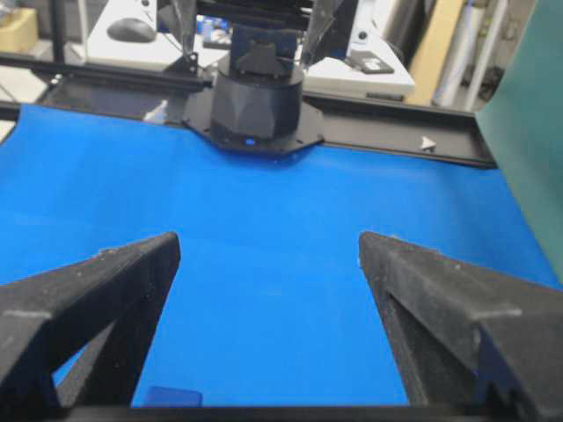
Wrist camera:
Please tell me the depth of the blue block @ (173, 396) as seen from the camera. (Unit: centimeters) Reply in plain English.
I'd estimate 39.7 centimeters.
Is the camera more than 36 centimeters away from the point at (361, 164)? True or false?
true
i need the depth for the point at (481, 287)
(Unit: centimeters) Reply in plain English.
Around 10.4 centimeters.
